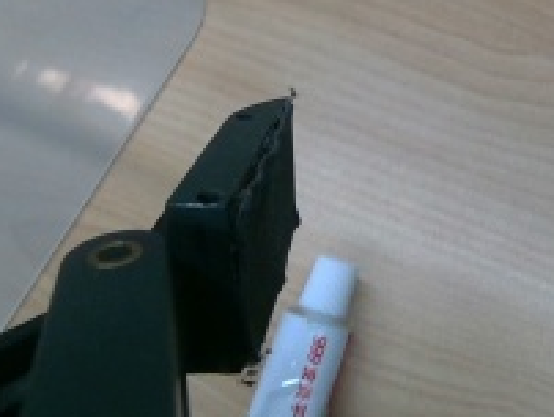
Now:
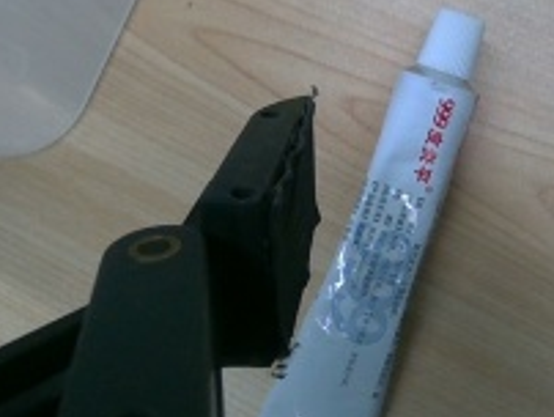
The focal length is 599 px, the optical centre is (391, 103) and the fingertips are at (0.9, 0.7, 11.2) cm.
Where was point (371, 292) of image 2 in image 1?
out of view
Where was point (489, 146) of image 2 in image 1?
[365, 380]
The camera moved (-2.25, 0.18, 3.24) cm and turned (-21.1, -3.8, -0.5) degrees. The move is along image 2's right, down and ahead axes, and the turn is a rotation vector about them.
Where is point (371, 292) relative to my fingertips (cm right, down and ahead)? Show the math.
Match in image 1: out of view, so can't triangulate
Depth by eye: about 15.4 cm
Right of the camera = (x - centre x) * depth / focal length = (371 - 391) * 15.4 / 599 = -0.5 cm
Down from the camera = (y - centre y) * depth / focal length = (292 - 103) * 15.4 / 599 = 4.9 cm
Offset = (right, down, depth) - fingertips = (-0.5, 4.9, 15.4) - (0.9, 0.7, 11.2) = (-1.4, 4.2, 4.2) cm
Between the fingers? no
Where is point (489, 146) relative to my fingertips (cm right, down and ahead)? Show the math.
Match in image 1: (365, 380)
Lens distortion: small
Corrected for the turn = (365, 380) rotated by (21.1, 3.8, 0.5) degrees = (404, 142)
Shift in x = 404 - 489 = -85 px
Pixels from centre = 404 - 391 = 13 px
Depth = (focal length * move right - pixels from centre * move ahead) / shift = (599 * (-2.25) - 13 * 3.24) / (-85) = (-1347.75 - 42.12) / (-85) = -1389.87 / (-85) = 16.4 cm
Right of the camera = (x - centre x) * depth / focal length = (489 - 391) * 16.4 / 599 = 2.7 cm
Down from the camera = (y - centre y) * depth / focal length = (146 - 103) * 16.4 / 599 = 1.2 cm
Offset = (right, down, depth) - fingertips = (2.7, 1.2, 16.4) - (0.9, 0.7, 11.2) = (1.8, 0.5, 5.2) cm
Between the fingers? no
